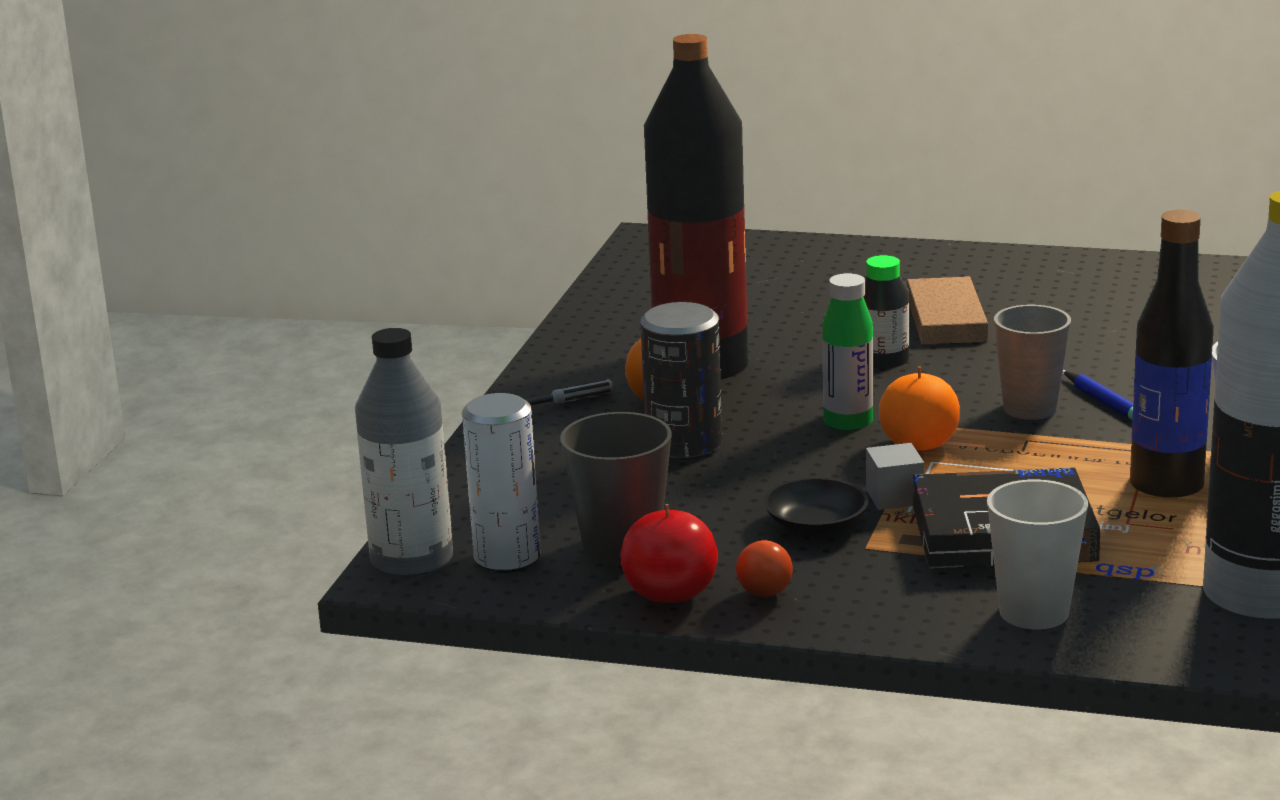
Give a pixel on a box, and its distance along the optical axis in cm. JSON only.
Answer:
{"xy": [947, 311], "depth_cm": 225.6}

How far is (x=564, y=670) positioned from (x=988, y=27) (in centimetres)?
148.6

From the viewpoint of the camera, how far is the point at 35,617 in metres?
3.65

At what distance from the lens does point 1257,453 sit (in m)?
1.70

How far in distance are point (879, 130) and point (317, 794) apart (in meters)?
1.76

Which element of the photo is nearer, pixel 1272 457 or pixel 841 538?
pixel 1272 457

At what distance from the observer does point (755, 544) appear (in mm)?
1796

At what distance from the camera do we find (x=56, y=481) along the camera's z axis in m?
4.02

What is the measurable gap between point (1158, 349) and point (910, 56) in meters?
2.44

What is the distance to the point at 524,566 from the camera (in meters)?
1.86

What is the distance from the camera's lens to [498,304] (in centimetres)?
461.6

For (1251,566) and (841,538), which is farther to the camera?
(841,538)

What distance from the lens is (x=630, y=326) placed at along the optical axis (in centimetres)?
230.9

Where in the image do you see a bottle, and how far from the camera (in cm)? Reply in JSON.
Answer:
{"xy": [1173, 369], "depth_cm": 188.2}

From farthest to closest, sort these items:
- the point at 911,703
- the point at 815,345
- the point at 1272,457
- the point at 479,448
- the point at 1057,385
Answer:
the point at 911,703, the point at 815,345, the point at 1057,385, the point at 479,448, the point at 1272,457

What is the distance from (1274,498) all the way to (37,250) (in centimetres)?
263.1

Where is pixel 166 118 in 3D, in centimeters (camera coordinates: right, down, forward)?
(-91.4, -54.3, 459.3)

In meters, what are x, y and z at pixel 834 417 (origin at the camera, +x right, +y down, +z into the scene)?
(0.169, 0.015, 2.073)

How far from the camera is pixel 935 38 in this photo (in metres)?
4.23
